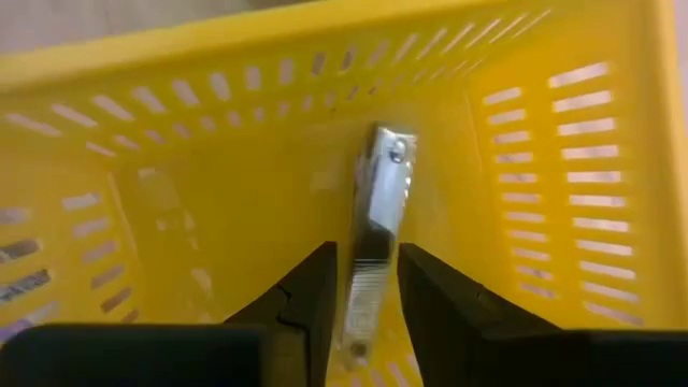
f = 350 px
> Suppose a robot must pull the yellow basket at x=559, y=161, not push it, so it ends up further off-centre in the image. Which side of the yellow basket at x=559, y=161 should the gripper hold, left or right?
right
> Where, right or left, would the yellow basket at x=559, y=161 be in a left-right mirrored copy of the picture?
left
